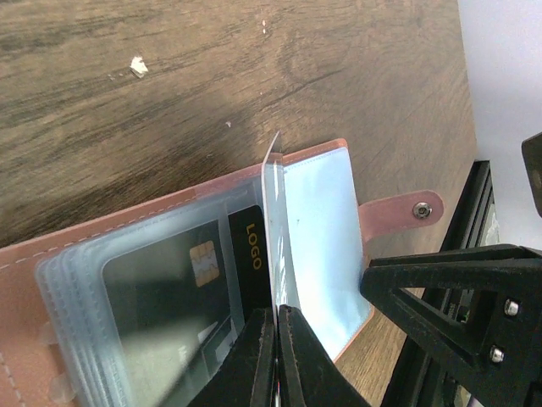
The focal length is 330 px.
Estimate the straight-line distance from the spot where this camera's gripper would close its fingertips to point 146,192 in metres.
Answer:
0.054

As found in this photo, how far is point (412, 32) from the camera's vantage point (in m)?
0.269

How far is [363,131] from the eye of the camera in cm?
20.0

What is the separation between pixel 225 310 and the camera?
9.4 centimetres

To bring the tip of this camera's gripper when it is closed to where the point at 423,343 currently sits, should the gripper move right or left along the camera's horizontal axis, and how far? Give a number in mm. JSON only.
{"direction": "right", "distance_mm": 70}

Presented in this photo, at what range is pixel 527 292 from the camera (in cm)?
12.9

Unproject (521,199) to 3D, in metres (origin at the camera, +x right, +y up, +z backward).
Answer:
(0.387, 0.011, -0.514)

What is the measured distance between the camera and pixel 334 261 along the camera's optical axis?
154mm

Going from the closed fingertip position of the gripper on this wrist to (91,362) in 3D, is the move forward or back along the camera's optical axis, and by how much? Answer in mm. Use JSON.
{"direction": "back", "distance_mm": 26}

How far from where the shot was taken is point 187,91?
0.107 m

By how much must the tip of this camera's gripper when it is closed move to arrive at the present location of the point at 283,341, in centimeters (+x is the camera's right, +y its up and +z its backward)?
(0.1, 0.5, 2.3)

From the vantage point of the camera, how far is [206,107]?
0.112m

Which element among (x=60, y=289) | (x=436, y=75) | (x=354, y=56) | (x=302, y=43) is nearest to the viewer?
(x=60, y=289)

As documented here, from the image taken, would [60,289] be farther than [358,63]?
No

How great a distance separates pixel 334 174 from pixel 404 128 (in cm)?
12.4

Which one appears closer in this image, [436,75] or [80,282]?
[80,282]

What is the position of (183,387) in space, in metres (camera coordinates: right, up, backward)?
(-0.023, -0.046, -0.084)

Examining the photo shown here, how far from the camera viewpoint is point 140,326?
0.075 metres

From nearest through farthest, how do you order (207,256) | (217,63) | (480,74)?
(207,256)
(217,63)
(480,74)

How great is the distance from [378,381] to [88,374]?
191 millimetres

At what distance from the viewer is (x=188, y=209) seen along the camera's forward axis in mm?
87

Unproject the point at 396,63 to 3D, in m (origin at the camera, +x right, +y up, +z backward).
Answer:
(0.090, 0.105, -0.242)

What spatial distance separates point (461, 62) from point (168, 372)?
458 millimetres

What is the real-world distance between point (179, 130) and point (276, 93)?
0.052 m

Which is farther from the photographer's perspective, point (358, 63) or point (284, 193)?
point (358, 63)

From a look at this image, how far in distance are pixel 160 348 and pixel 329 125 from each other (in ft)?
0.428

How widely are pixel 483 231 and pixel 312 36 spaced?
430mm
